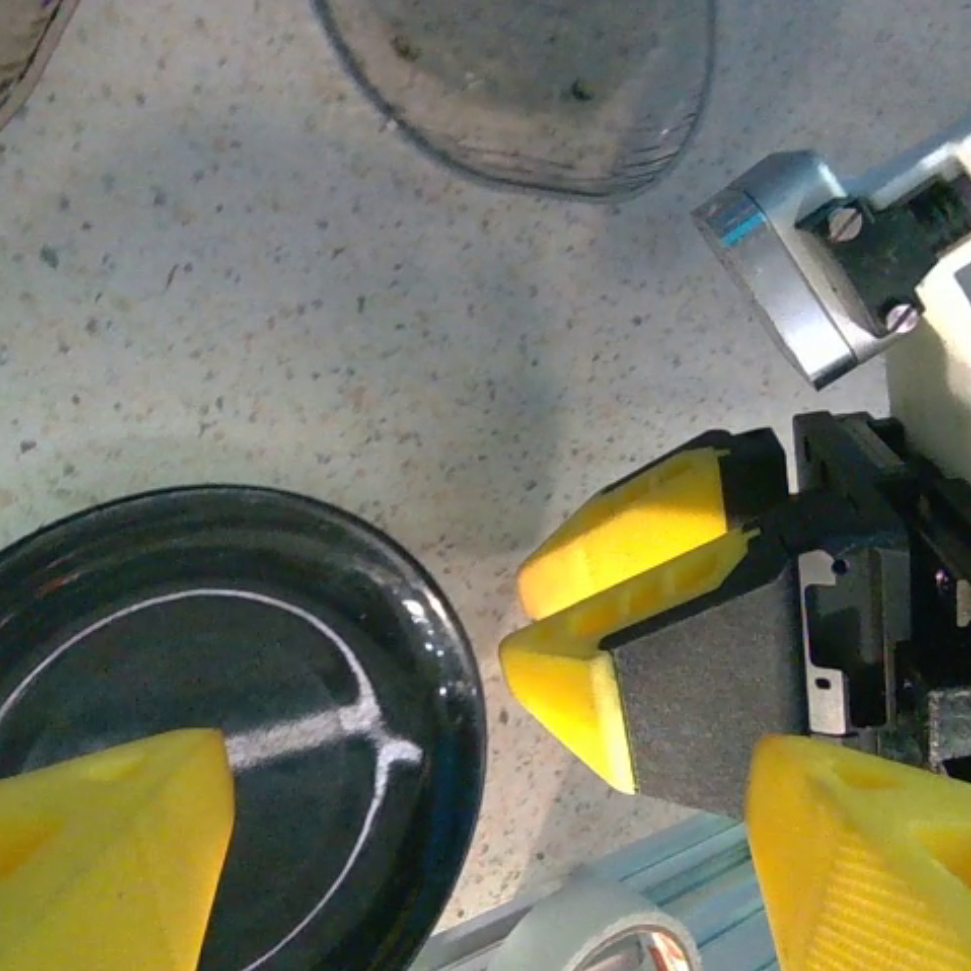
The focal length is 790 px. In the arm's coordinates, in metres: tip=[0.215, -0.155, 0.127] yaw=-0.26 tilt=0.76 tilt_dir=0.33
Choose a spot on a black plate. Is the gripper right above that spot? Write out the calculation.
Black plate: pixel (248, 613)
Spot straight below the gripper: (193, 605)
Gap right in the image ≈ 0.013 m
Gap up in the image ≈ -0.004 m
Image right, in the arm's axes = (cos(yaw), sin(yaw)) = (cos(-0.26), sin(-0.26)) = (0.966, -0.257)
Image up, in the arm's axes = (-sin(yaw), cos(yaw)) = (0.257, 0.966)
Move = gap right * image right + gap up * image up = 0.013 * (0.966, -0.257) + (-0.004) * (0.257, 0.966) = (0.012, -0.007) m
New position = tip + move = (0.215, -0.155) + (0.012, -0.007) = (0.227, -0.162) m
Distance to move = sqrt(0.012^2 + (-0.007)^2) = 0.014 m
Lined up (within 0.02 m)? 0.014 < 0.02, so yes
